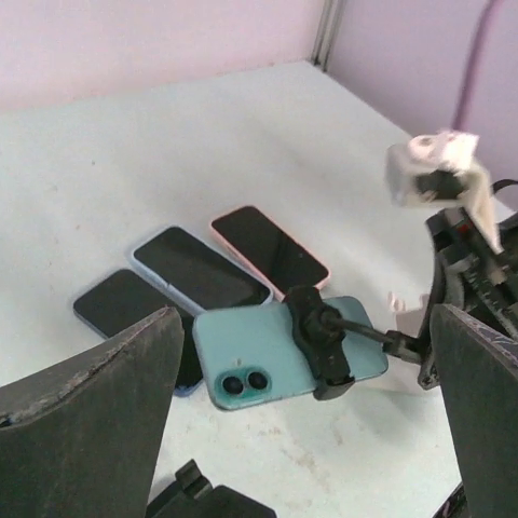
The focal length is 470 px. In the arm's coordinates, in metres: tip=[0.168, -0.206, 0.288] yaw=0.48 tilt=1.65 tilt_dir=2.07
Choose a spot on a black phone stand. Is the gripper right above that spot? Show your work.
Black phone stand: at (190, 499)
Going straight down, the gripper lands at: (233, 500)
Gap right in the picture: about -0.026 m
Gap up in the picture: about 0.008 m
Picture right, in the arm's axes = (cos(yaw), sin(yaw)) = (cos(0.48), sin(0.48)) = (0.887, 0.462)
Picture up, in the arm's axes = (-sin(yaw), cos(yaw)) = (-0.462, 0.887)
Move = gap right * picture right + gap up * picture up = -0.026 * (0.887, 0.462) + 0.008 * (-0.462, 0.887) = (-0.027, -0.005) m
Target = tip + move = (0.168, -0.206) + (-0.027, -0.005) = (0.141, -0.211) m
Distance to move = sqrt((-0.027)^2 + (-0.005)^2) = 0.027 m
Lined up (within 0.02 m)? 0.027 >= 0.02, so no
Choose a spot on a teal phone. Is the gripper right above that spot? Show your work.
Teal phone: at (257, 372)
Going straight down, the gripper lands at: (233, 500)
Gap right in the picture: about 0.005 m
Gap up in the picture: about 0.073 m
Picture right, in the arm's axes = (cos(yaw), sin(yaw)) = (cos(0.48), sin(0.48)) = (0.887, 0.462)
Picture up, in the arm's axes = (-sin(yaw), cos(yaw)) = (-0.462, 0.887)
Move = gap right * picture right + gap up * picture up = 0.005 * (0.887, 0.462) + 0.073 * (-0.462, 0.887) = (-0.029, 0.067) m
Target = tip + move = (0.168, -0.206) + (-0.029, 0.067) = (0.139, -0.139) m
Distance to move = sqrt((-0.029)^2 + 0.067^2) = 0.073 m
Lined up (within 0.02 m)? 0.073 >= 0.02, so no
